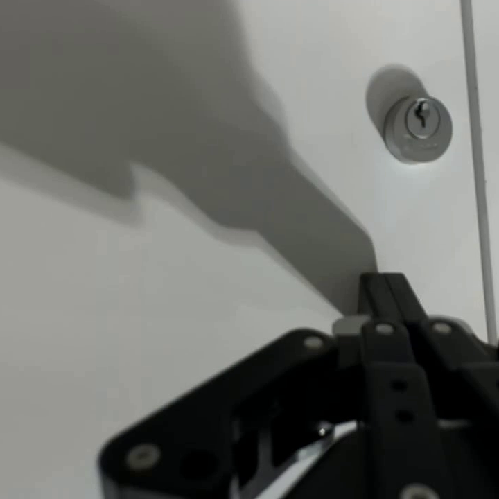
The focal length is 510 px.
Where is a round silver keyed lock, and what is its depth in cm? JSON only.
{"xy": [418, 118], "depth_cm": 17.5}
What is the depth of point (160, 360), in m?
0.175
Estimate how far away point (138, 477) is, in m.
0.081
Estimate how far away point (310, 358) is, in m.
0.113
